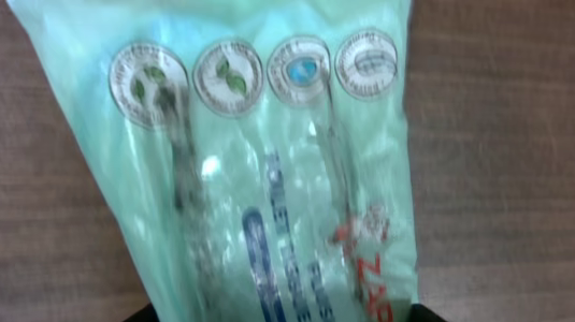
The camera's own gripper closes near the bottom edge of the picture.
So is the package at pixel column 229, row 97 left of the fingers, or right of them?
Left

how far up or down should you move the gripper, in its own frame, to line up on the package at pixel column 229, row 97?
Up 5.9 cm

